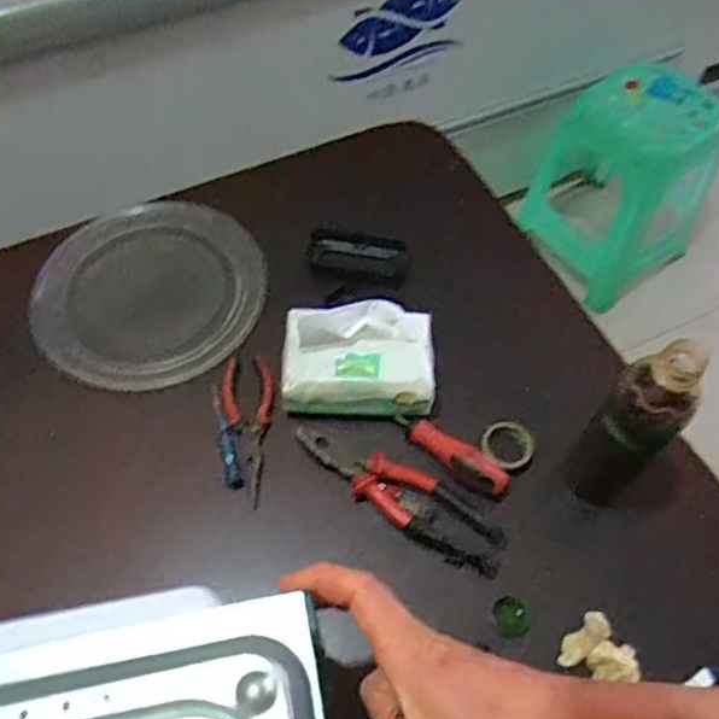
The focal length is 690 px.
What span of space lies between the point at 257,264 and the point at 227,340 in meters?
0.093

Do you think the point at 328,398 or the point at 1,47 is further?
the point at 1,47

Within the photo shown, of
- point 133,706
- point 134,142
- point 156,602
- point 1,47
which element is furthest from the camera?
point 134,142

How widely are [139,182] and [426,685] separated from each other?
1.567m

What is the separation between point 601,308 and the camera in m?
1.769

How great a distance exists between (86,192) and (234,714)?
1559 mm

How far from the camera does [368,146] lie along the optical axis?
86.5cm

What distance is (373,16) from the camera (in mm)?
1240

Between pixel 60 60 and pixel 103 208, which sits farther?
pixel 103 208

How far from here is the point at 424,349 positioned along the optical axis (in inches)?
25.78

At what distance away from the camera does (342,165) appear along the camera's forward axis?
883 mm

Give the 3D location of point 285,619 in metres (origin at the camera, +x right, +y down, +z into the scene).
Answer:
(-0.039, 0.136, 0.359)

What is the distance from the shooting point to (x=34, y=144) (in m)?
1.525

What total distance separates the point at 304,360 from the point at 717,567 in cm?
41.8

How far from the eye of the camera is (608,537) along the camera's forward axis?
0.627m

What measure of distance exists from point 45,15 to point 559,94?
3.827ft

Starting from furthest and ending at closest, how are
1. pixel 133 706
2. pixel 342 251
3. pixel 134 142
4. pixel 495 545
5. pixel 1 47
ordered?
1. pixel 134 142
2. pixel 1 47
3. pixel 342 251
4. pixel 495 545
5. pixel 133 706

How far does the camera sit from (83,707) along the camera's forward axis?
1.069ft

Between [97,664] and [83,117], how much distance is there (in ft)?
4.684

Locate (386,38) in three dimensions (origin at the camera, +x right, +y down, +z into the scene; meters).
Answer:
(0.052, -0.617, 1.319)

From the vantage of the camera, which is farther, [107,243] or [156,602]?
[107,243]

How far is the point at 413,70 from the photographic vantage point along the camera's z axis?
1279mm

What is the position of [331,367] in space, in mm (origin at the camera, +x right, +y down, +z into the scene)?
(-26, 7, 640)
